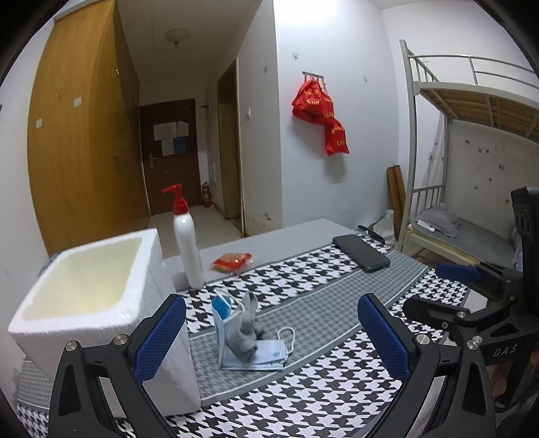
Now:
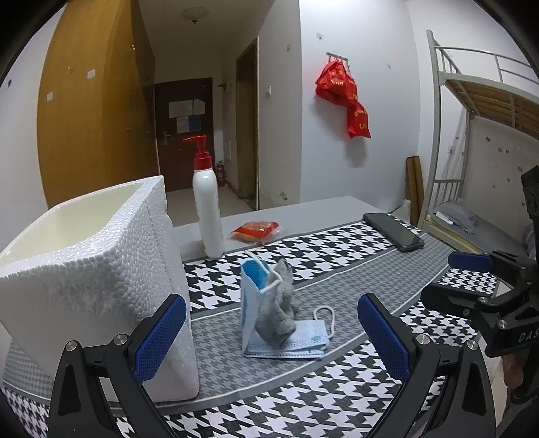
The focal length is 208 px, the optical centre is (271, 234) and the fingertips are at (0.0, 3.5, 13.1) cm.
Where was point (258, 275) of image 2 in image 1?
[223, 308]
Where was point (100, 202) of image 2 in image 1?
[106, 255]
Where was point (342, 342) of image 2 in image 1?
[301, 356]
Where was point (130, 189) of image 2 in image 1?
[131, 245]
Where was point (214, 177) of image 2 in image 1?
[190, 220]
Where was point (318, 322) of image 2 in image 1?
[279, 341]
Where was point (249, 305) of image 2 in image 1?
[219, 330]
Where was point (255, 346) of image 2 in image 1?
[229, 360]
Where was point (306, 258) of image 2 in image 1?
[275, 285]
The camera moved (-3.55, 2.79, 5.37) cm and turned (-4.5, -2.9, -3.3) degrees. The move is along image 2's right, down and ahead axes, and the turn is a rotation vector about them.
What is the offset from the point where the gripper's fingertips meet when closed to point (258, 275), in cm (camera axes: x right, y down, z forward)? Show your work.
Match in image 1: (223, 308)
Lens distortion: too large to triangulate
Depth by eye ~ 16.7 cm
Right of the camera = (x - centre x) * depth / focal length = (258 - 271) * 16.7 / 208 = -1.0 cm
Down from the camera = (y - centre y) * depth / focal length = (275 - 234) * 16.7 / 208 = 3.3 cm
From the fingertips = (right, down, depth) - fingertips = (-1.0, 3.3, 16.7) - (0.0, 3.5, 13.1) = (-1.0, -0.2, 3.6) cm
Would the fingertips close on that exact spot? no
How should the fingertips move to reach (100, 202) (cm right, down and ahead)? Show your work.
Match in image 1: (106, 255)
Lens distortion: too large to triangulate
Depth by eye ~ 16.4 cm
Right of the camera ~ -18.2 cm
Down from the camera ~ -3.4 cm
From the fingertips = (right, down, depth) - fingertips = (-18.2, -3.4, 16.4) - (0.0, 3.5, 13.1) = (-18.2, -6.9, 3.3) cm
Would the fingertips close on that exact spot? no
